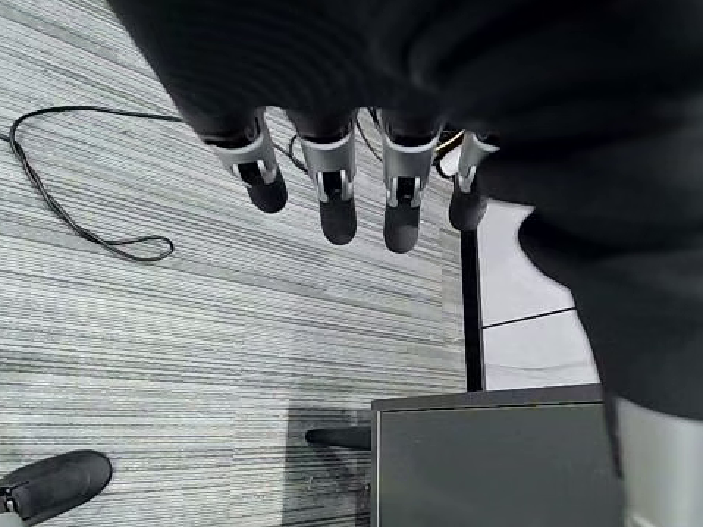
Estimate depth: the spot at pixel column 595, row 445. Measure in centimetres.
34.3
Estimate depth: the spot at pixel column 78, row 438. Measure in centimetres.
59.2
Estimate depth: the spot at pixel column 492, row 146. Measure in centimetres.
7.7
Estimate depth: the spot at pixel column 615, row 311. Measure in centimetres.
6.8
Estimate depth: the spot at pixel column 228, row 402. Measure in centimetres.
70.2
Estimate depth: the spot at pixel column 341, row 159. Measure in centimetres.
14.7
How far would I have to move to get from the spot at pixel column 341, row 159 to the spot at pixel column 374, row 65 in a straight line? Measure in centimetres.
7.4
What's the distance to the spot at pixel column 374, row 65 from the camera position? Measure in centimetres.
7.3
